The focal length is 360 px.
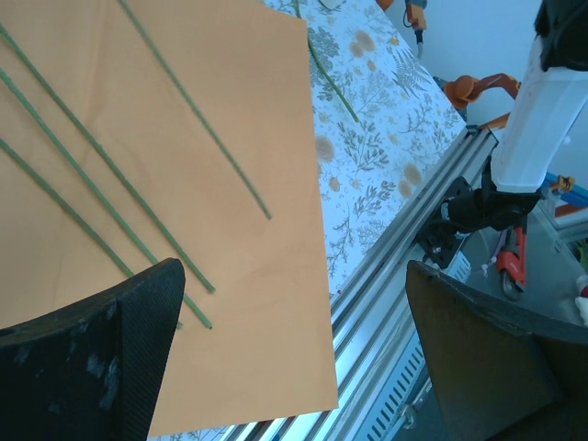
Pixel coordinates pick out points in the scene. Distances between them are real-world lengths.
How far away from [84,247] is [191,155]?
0.147m

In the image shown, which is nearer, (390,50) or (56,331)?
(56,331)

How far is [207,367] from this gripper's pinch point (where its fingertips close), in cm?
24.2

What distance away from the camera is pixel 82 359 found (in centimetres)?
7.9

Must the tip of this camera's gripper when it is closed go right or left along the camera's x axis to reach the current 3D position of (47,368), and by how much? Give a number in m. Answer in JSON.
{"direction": "left", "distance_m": 0.048}

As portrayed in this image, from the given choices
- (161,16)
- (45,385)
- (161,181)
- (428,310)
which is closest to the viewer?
(45,385)

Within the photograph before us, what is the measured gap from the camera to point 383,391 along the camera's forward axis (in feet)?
1.428

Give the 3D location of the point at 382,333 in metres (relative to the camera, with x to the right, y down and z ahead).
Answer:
(0.119, 0.145, 0.463)

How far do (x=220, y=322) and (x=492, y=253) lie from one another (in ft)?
1.687

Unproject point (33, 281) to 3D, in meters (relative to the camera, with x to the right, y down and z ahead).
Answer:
(-0.213, 0.050, 0.295)

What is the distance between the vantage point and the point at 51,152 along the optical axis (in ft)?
1.087

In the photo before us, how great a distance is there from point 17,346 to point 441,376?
0.110m

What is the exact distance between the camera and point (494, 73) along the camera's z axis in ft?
2.367

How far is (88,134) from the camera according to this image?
0.350 meters

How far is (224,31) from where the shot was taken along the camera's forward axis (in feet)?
1.591

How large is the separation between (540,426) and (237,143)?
0.409m

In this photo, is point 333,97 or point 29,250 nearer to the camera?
point 29,250

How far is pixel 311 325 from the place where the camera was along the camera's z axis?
41.3 cm

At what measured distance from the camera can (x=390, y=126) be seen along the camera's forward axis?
0.607 metres

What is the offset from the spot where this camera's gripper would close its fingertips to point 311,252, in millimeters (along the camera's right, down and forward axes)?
(25, 19, 295)

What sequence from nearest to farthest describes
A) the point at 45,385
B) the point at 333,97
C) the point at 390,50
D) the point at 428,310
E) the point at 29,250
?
1. the point at 45,385
2. the point at 428,310
3. the point at 29,250
4. the point at 333,97
5. the point at 390,50

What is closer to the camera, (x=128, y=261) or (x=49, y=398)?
(x=49, y=398)

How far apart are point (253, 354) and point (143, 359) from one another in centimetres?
27.5

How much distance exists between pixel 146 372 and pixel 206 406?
25.4 cm

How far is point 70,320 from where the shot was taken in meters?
0.084

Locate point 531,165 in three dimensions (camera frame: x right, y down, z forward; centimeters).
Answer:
(29.1, -6.7, 43.0)

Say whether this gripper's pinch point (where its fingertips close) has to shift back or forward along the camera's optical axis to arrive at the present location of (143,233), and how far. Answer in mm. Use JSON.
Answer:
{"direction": "forward", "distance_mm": 201}
